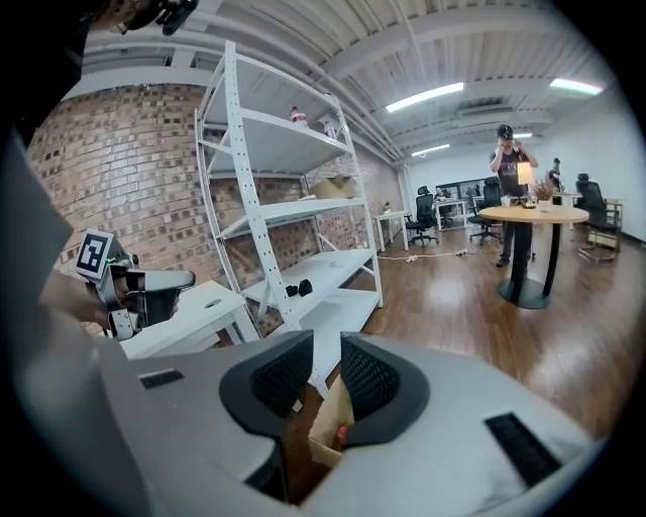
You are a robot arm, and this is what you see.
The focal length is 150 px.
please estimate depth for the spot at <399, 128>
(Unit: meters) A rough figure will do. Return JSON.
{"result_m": 3.10}
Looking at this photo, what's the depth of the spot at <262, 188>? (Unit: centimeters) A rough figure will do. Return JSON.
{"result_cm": 118}
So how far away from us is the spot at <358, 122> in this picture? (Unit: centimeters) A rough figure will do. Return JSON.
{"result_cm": 231}
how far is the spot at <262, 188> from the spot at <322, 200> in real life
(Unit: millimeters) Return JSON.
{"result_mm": 725}
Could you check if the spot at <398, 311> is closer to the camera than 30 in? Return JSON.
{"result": false}
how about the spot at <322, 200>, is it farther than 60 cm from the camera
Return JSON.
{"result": true}
